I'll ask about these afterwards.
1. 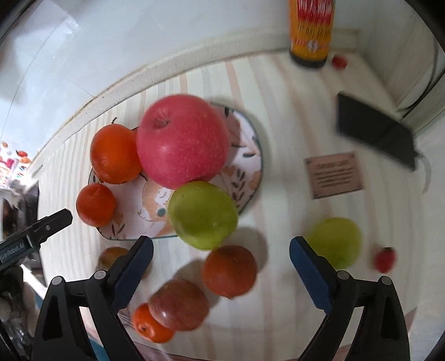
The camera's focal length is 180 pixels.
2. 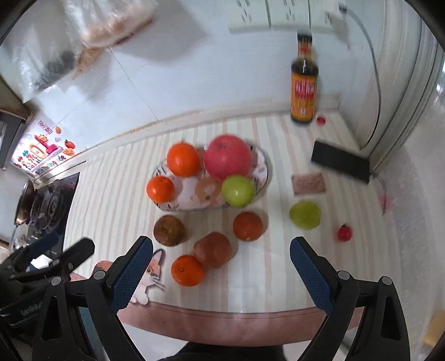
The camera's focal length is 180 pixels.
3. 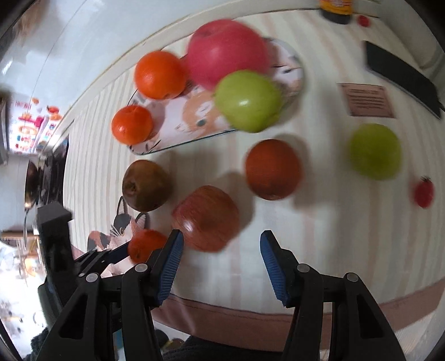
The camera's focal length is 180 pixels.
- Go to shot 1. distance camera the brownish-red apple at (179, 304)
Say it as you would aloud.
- Fourteen centimetres
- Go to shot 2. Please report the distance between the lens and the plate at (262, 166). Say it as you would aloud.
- Thirty-six centimetres
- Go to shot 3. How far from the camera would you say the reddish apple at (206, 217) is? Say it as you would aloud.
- Fifteen centimetres
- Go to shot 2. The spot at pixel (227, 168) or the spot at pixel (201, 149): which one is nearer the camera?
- The spot at pixel (227, 168)
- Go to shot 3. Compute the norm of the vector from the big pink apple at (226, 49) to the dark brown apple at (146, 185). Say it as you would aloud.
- Sixteen centimetres
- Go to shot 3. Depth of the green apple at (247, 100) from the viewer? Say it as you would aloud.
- Twelve centimetres
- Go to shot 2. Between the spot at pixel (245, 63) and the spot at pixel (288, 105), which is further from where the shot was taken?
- The spot at pixel (288, 105)
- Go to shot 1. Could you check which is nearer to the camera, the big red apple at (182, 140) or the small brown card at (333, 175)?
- The big red apple
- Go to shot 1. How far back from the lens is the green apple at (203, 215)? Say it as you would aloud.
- Thirteen centimetres
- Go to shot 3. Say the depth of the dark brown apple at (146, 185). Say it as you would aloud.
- Eighteen centimetres
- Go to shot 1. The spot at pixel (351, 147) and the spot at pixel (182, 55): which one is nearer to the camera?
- The spot at pixel (351, 147)
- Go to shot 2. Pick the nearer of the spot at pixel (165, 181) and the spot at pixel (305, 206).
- The spot at pixel (305, 206)
